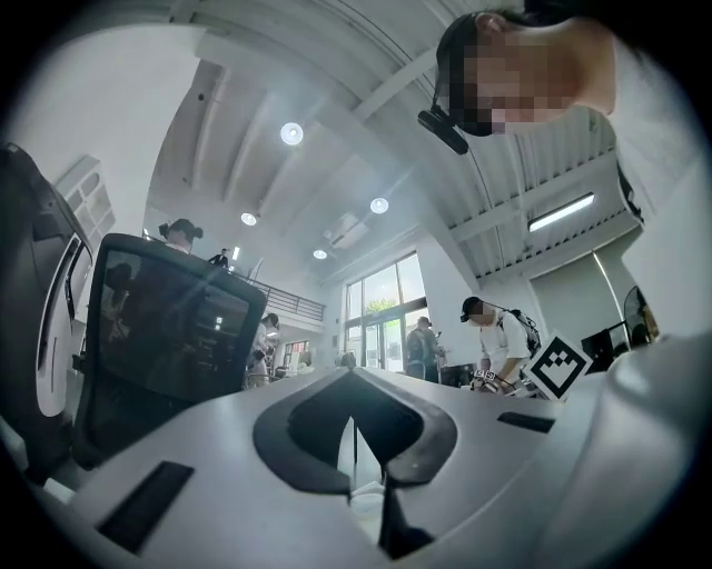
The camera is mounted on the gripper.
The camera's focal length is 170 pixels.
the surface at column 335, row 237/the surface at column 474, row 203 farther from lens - The surface at column 335, row 237.
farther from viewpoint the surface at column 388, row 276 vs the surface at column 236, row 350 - The surface at column 388, row 276.
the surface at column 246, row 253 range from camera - 17.8 feet.
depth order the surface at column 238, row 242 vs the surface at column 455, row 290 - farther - The surface at column 238, row 242.
